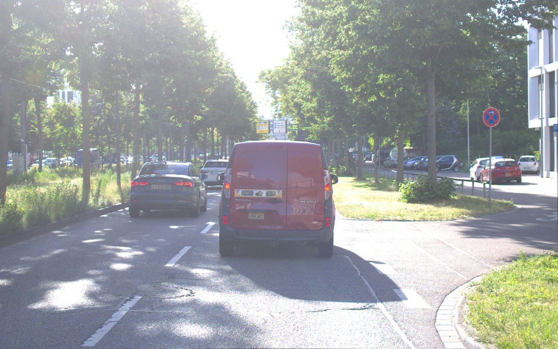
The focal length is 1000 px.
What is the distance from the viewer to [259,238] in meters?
14.1

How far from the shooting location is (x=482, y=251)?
53.7 ft

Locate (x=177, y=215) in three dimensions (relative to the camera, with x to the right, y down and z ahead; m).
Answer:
(-2.47, 1.10, 24.66)

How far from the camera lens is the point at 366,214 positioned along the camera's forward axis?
80.8 ft

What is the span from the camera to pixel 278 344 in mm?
8263

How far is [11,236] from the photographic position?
16.6 meters

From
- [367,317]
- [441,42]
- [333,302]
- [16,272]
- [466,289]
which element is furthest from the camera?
[441,42]

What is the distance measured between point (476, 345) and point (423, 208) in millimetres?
19710

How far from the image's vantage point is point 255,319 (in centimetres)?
939

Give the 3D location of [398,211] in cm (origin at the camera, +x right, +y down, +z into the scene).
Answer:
(314, 105, 2581)

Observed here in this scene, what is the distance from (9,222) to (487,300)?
10183 mm

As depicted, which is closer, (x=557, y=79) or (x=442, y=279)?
(x=442, y=279)

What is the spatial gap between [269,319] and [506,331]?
7.62 feet

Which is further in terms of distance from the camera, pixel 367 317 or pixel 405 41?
pixel 405 41

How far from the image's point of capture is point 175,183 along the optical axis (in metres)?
23.5

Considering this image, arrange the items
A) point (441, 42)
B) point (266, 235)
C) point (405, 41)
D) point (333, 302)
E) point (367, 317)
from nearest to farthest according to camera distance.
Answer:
point (367, 317)
point (333, 302)
point (266, 235)
point (441, 42)
point (405, 41)

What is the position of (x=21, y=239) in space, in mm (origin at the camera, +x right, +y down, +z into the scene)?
(-4404, 1167, 17173)

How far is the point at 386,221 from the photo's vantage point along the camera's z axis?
75.9ft

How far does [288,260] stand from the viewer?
1462 centimetres

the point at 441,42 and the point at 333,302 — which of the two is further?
the point at 441,42

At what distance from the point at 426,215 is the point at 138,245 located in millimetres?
9592

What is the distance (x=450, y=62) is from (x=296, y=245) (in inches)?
698

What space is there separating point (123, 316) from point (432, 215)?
15.4 meters
